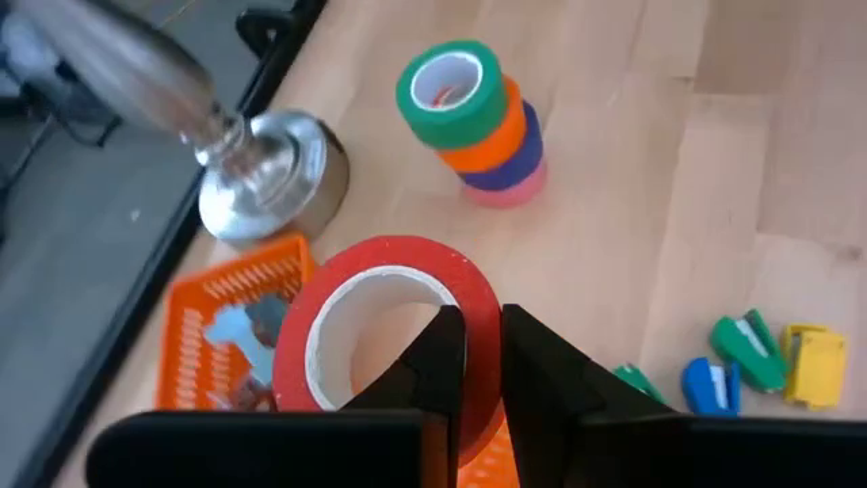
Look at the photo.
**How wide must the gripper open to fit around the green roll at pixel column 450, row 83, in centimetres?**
roughly 5.6 cm

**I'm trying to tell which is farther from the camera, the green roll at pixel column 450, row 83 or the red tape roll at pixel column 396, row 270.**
the green roll

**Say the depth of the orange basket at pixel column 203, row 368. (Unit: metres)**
roughly 0.296 m

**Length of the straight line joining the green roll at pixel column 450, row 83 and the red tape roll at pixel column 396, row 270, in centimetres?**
roughly 16.7 cm

